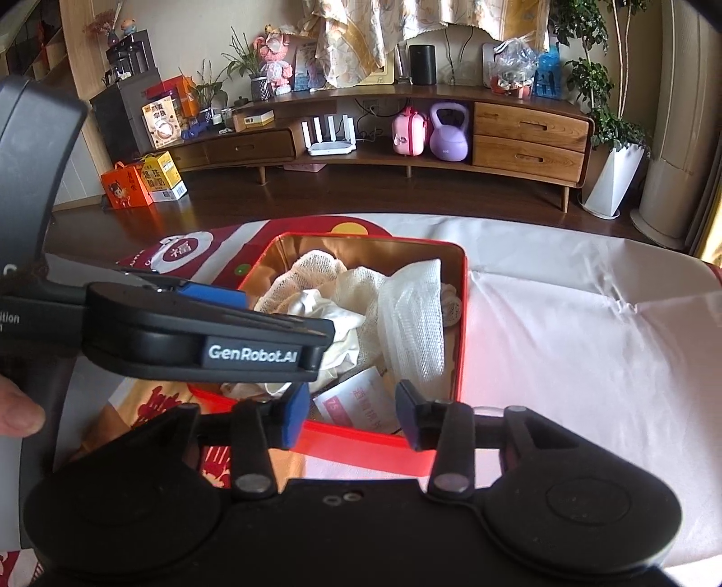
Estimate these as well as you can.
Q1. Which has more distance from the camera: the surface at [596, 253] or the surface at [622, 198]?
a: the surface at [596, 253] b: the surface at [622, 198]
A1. b

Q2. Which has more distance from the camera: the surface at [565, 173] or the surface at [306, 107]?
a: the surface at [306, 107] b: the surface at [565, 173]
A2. a

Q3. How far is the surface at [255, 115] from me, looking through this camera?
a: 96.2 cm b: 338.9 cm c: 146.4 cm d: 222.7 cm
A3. c

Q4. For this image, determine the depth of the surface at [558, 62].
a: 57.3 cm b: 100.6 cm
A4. b

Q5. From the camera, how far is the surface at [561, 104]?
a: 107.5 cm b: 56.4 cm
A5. a

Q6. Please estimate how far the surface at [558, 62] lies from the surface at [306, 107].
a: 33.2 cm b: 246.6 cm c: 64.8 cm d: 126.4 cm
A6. d

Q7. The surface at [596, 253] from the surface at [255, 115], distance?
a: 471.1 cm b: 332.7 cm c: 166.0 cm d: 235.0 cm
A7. c

